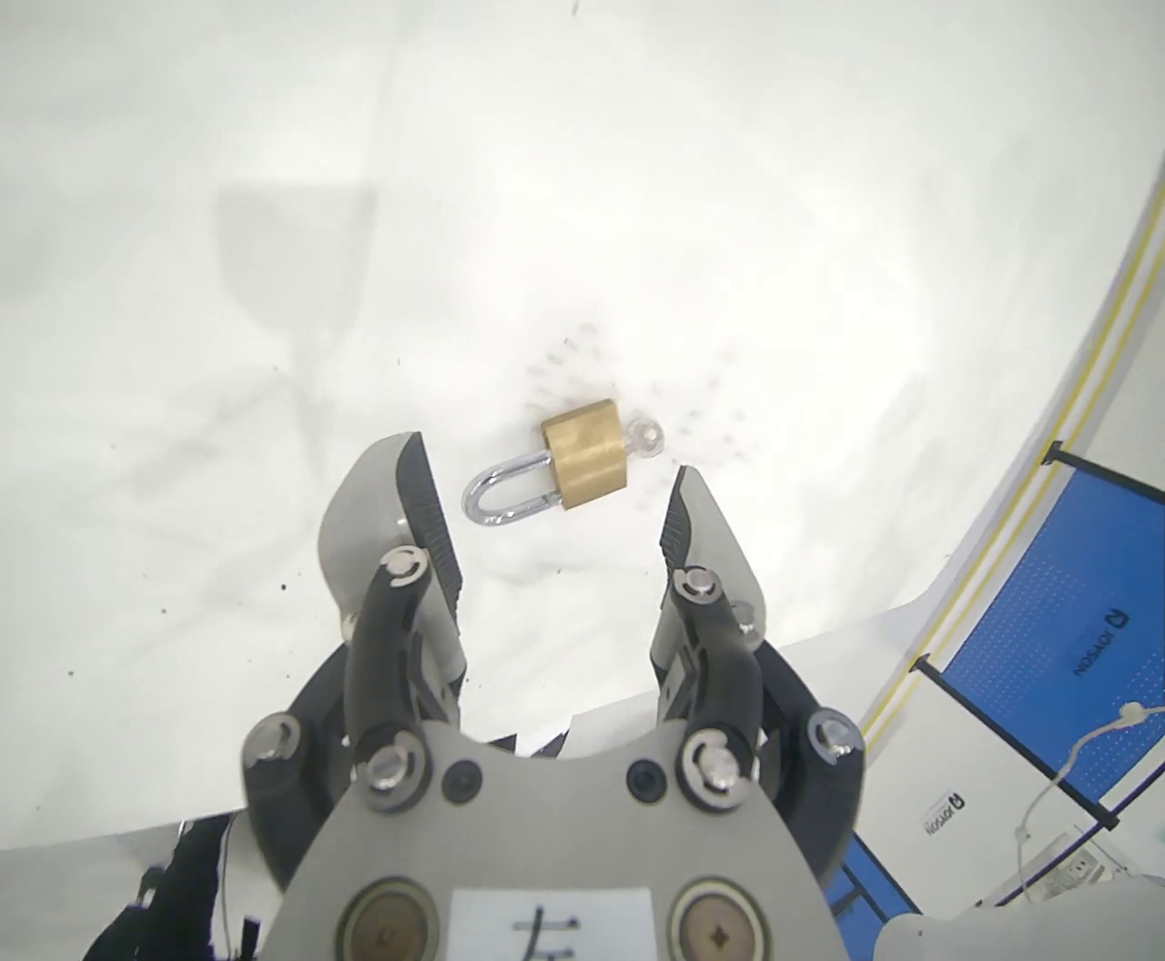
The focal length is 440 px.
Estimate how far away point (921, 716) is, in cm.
265.9
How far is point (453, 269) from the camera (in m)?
0.148
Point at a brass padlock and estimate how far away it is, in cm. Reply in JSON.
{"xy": [588, 445], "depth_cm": 18.5}
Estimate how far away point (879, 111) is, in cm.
17.4
